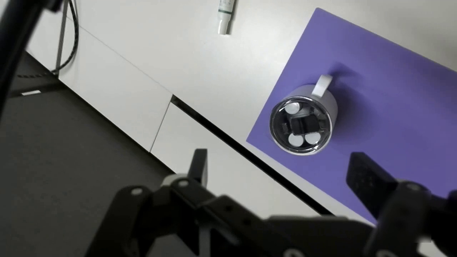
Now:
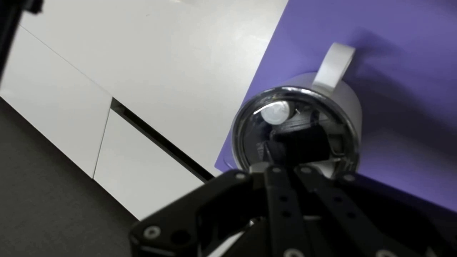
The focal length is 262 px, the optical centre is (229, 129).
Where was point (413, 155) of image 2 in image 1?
[365, 132]
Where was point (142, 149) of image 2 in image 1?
[193, 130]
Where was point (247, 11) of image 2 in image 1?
[272, 46]
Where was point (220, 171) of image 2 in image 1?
[250, 144]
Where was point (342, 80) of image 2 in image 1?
[327, 89]
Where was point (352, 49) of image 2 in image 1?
[330, 78]
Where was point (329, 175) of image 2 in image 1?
[318, 138]
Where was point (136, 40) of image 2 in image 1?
[195, 57]
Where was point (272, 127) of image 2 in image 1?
[290, 115]
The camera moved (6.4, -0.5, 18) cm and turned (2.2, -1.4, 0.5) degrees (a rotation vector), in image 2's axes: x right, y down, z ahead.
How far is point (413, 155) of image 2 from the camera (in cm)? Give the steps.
In image 1: (365, 132)
Lens distortion: small
Without the rotation = (365, 132) rotated by (-2.2, 1.4, -0.5) degrees = (373, 141)
Parallax in x = 373 - 413 = -40 px
Pixels from centre = 373 - 229 = 144 px
Depth = (focal length × move right - pixels from centre × move ahead) / parallax = (262 × 6.4 - 144 × 18) / (-40) = (1676.8 - 2592) / (-40) = -915.2 / (-40) = 22.9 cm
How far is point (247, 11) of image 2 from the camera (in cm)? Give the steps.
In image 1: (272, 46)
Lens distortion: small
Without the rotation = (272, 46) rotated by (-2.2, 1.4, -0.5) degrees = (277, 56)
Parallax in y = 56 - 11 = 45 px
Pixels from centre = 56 - 129 = -73 px
Depth = (focal length × move down - pixels from centre × move ahead) / parallax = (262 × (-0.5) - (-73) × 18) / 45 = (-131 - (-1314)) / 45 = 1183 / 45 = 26.3 cm
